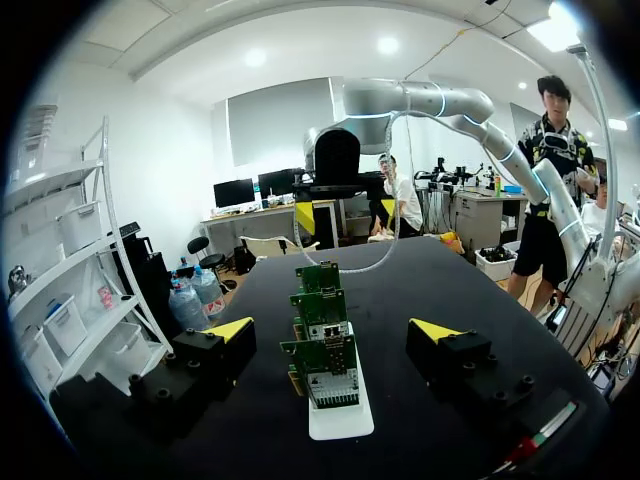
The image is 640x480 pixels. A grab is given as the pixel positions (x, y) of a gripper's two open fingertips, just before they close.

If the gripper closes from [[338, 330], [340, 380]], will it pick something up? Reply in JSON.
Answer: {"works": true}

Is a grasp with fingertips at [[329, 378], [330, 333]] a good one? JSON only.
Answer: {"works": true}

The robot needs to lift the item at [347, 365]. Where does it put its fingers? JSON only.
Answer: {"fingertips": [[273, 357], [366, 339]]}

